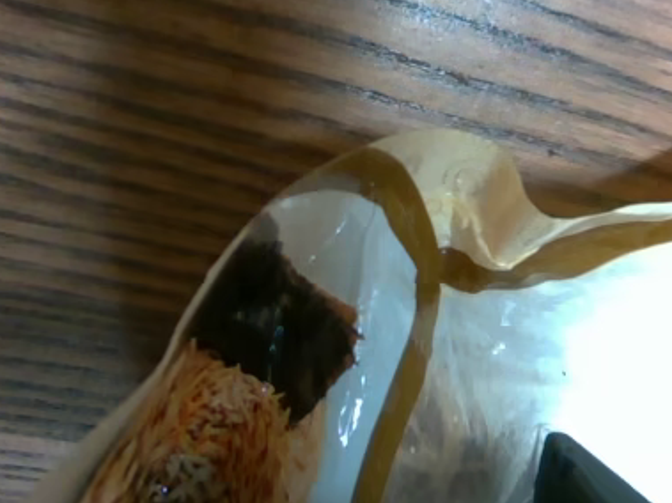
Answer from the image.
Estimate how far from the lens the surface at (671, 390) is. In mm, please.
96 mm.
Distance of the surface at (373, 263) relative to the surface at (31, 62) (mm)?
54 mm.
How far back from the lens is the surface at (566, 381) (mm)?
92 mm.
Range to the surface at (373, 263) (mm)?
82 mm.
